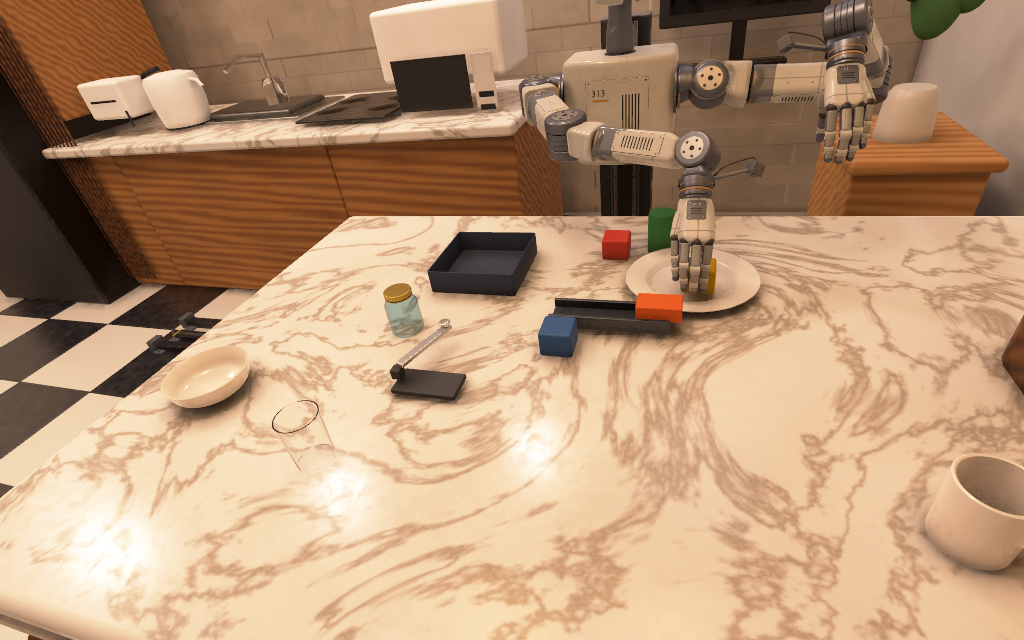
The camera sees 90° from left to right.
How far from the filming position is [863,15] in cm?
89.8

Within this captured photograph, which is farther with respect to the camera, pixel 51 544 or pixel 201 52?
pixel 201 52

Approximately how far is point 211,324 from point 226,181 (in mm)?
755

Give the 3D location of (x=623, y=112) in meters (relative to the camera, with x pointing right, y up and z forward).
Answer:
(0.291, 0.541, 1.338)

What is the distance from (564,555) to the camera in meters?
0.612

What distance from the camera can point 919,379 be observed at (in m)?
0.767

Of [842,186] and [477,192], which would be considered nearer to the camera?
[842,186]

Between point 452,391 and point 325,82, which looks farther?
point 325,82

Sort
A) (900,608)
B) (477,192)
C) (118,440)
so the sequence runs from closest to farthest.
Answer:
1. (900,608)
2. (118,440)
3. (477,192)

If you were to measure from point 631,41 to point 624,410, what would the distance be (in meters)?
0.996

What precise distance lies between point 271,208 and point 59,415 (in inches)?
52.02

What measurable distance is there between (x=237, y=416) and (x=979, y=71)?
8.516 feet

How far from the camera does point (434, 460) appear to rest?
75.8 cm

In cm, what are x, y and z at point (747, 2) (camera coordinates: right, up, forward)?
(99.8, 134.5, 217.3)

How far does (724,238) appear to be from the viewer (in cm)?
119.7

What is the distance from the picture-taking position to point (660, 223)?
1.123m

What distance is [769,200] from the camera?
289.2cm

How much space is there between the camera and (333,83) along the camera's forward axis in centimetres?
322.4

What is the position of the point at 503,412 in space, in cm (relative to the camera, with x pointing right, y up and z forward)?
(-1.4, -14.8, 82.1)

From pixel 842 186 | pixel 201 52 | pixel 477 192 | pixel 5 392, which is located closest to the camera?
pixel 842 186

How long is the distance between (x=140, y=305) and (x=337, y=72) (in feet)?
6.090

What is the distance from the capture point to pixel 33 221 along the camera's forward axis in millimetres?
2879

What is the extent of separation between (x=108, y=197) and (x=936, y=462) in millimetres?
3749
